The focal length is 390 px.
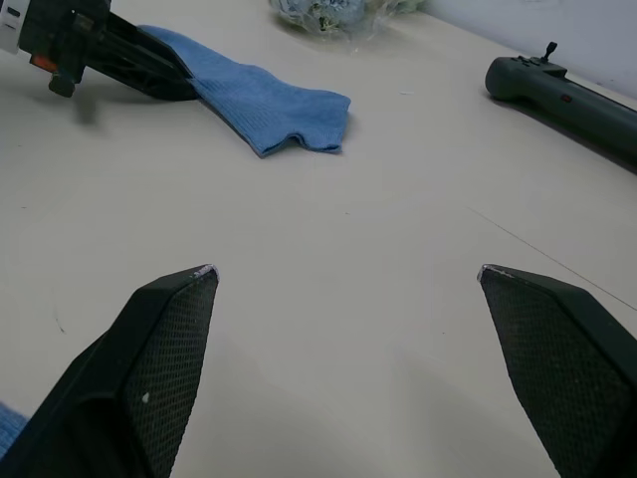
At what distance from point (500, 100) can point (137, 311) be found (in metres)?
0.469

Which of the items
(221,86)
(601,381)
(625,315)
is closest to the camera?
(601,381)

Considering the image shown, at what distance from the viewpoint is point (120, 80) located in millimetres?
274

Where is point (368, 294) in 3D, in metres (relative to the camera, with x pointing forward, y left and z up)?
(0.199, -0.026, -0.029)

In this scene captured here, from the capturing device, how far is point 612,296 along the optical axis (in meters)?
0.237

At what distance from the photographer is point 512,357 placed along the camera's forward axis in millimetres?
88

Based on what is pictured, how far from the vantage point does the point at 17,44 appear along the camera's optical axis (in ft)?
0.769

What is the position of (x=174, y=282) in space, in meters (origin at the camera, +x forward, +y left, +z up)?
(0.080, 0.029, -0.009)

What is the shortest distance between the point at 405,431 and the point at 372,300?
68 mm

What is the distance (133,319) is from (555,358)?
7.6 centimetres

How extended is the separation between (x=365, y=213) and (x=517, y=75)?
10.98 inches

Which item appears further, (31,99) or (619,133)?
(619,133)

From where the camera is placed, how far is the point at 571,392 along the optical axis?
0.067 meters

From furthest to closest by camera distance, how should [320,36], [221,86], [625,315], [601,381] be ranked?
[320,36] > [221,86] > [625,315] > [601,381]

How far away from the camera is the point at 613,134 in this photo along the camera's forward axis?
1.189 ft

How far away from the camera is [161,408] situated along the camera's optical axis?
0.068 m

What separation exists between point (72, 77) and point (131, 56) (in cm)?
4.1

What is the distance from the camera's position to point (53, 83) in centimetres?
24.1

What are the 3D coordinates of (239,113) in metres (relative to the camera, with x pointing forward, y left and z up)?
(0.290, 0.058, 0.093)

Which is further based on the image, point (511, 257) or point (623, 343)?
point (511, 257)

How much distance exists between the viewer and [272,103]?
0.315m

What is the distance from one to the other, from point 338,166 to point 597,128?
0.278 meters

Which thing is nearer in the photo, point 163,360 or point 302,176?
point 163,360
